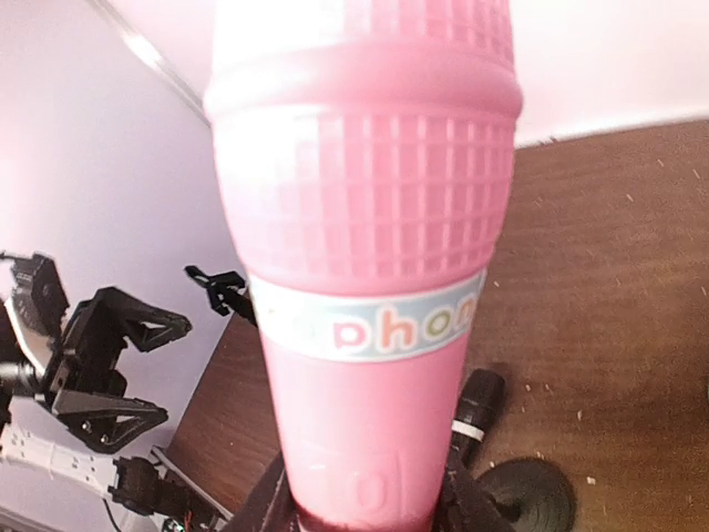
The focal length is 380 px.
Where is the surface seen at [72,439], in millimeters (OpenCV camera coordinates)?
(-573, 350, 538)

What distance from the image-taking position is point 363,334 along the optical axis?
0.154ft

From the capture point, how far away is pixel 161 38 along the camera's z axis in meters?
0.694

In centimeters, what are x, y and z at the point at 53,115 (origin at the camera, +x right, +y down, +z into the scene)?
(-63.3, -30.5, 55.4)

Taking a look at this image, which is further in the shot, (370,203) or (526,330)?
(526,330)

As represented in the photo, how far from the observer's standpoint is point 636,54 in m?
0.399

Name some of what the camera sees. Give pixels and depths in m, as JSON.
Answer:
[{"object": "pink microphone", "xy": [365, 276], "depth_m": 0.044}]

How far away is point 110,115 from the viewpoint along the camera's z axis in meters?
0.659

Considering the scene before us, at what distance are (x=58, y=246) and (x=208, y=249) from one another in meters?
0.361

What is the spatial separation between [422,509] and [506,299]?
429 mm

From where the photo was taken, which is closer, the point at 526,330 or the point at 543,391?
the point at 543,391

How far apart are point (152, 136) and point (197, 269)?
521mm

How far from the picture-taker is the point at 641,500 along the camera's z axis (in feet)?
0.732

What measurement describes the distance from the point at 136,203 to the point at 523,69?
2.614 ft

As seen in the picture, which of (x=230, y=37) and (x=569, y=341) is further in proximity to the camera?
(x=569, y=341)

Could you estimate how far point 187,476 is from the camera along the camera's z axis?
1.866ft

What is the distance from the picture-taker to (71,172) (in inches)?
23.39

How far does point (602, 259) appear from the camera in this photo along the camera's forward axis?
404 mm
